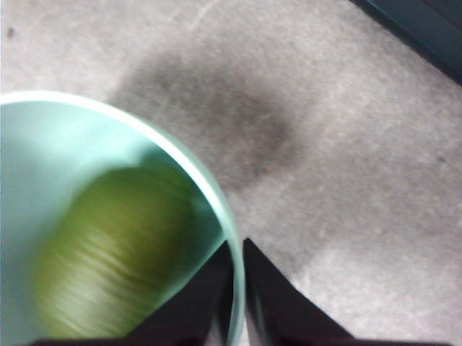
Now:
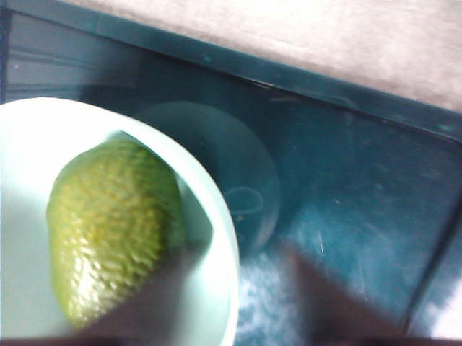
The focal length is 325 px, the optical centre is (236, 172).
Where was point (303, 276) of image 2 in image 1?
on the gripper
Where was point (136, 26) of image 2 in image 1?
out of view
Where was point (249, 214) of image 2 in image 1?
out of view
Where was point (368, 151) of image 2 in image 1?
out of view
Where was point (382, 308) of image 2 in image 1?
out of view
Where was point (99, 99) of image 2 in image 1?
out of view
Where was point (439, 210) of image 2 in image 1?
out of view
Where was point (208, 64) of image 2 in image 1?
out of view
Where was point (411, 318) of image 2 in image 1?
out of view
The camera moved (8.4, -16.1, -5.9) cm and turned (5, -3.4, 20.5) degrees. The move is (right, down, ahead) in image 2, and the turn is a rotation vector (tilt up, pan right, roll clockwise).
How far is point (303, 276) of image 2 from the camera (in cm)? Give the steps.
In image 1: it moves with the camera, so can't triangulate
Depth ≈ 9.1 cm
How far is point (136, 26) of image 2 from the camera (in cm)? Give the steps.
In image 1: out of view, so can't triangulate
Depth ≈ 14.0 cm
